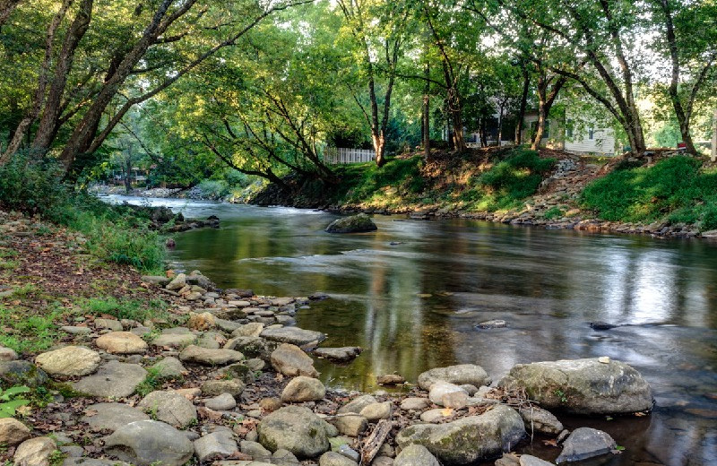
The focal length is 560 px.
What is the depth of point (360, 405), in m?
4.71
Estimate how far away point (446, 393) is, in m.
4.98
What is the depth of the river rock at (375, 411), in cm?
452.3
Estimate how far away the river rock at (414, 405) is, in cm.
485.2
